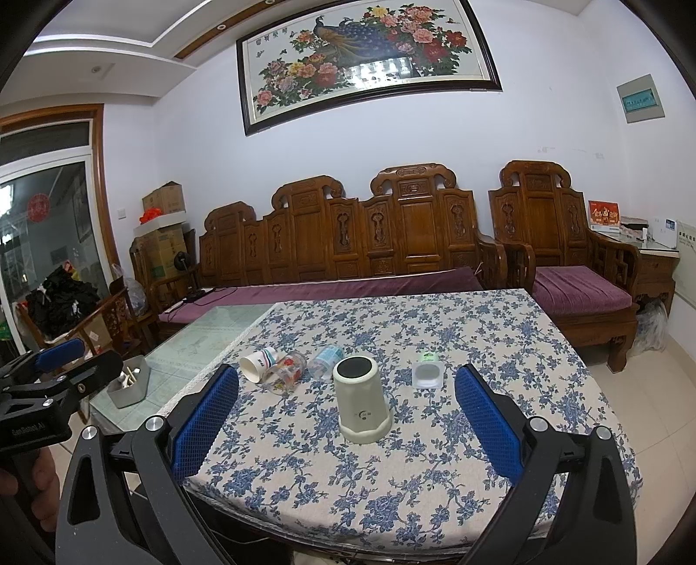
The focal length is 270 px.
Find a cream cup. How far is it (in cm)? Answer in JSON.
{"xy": [361, 402], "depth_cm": 37.5}
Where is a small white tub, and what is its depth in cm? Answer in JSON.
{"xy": [429, 374], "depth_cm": 49.6}
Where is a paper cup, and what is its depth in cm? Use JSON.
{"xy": [257, 362], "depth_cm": 60.0}
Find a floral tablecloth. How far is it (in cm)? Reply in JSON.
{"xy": [392, 478], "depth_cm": 32.3}
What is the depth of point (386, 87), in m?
1.329
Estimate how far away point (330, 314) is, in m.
0.931
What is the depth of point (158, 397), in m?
0.568
